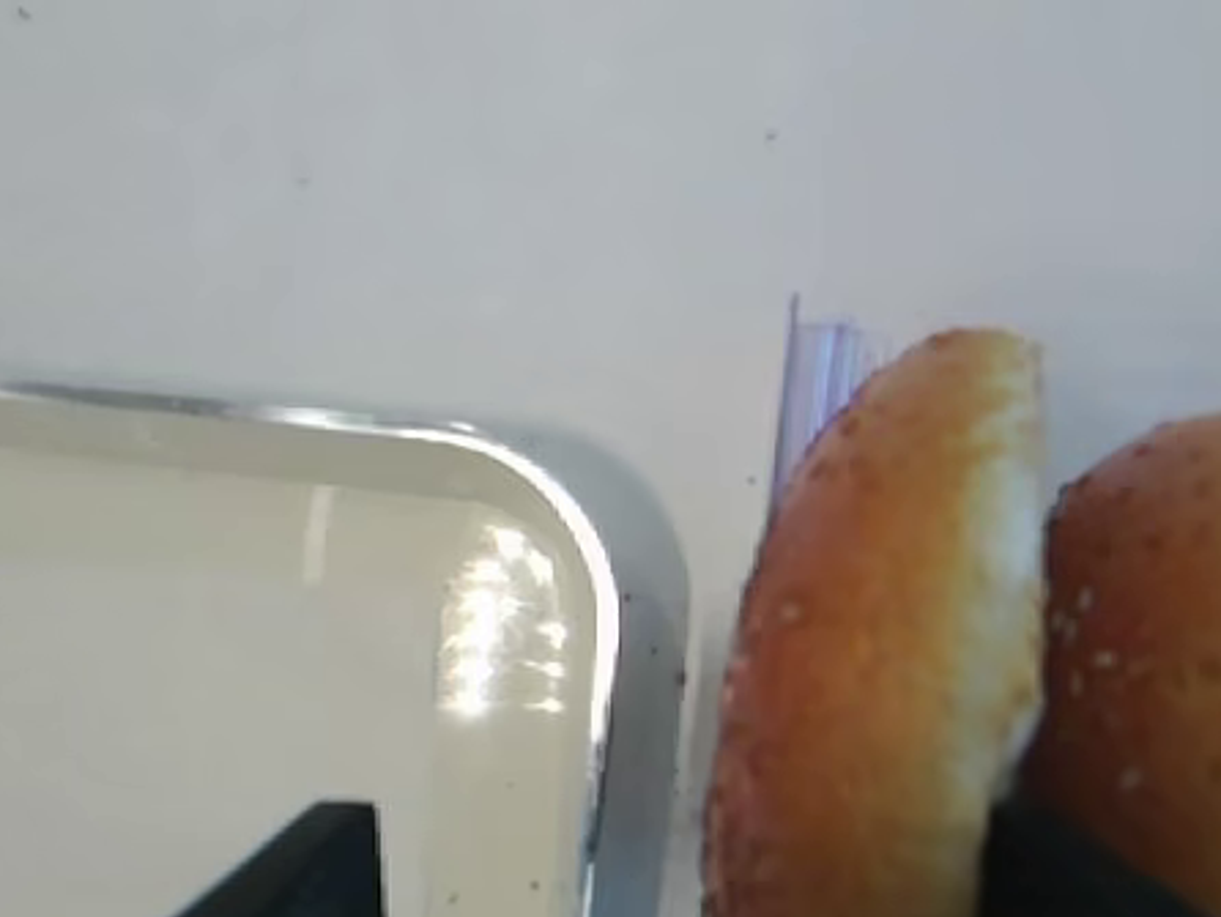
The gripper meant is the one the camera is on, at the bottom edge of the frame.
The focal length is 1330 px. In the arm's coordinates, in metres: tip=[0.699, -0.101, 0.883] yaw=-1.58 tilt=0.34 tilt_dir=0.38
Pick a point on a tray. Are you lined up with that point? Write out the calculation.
Tray: at (214, 713)
Where the gripper would land: (684, 883)
Offset right in the picture ~ -0.090 m
Offset up in the picture ~ 0.001 m
Picture right, in the arm's axes = (cos(yaw), sin(yaw)) = (cos(-1.58), sin(-1.58)) = (-0.009, -1.000)
Picture up, in the arm's axes = (-sin(yaw), cos(yaw)) = (1.000, -0.009)
Move = offset right * picture right + offset up * picture up = -0.090 * (-0.009, -1.000) + 0.001 * (1.000, -0.009) = (0.002, 0.090) m
New position = tip + move = (0.699, -0.101) + (0.002, 0.090) = (0.701, -0.011) m
Distance to move = sqrt(0.002**2 + 0.090**2) = 0.090 m
Lined up (within 0.02 m)? 0.090 >= 0.02, so no
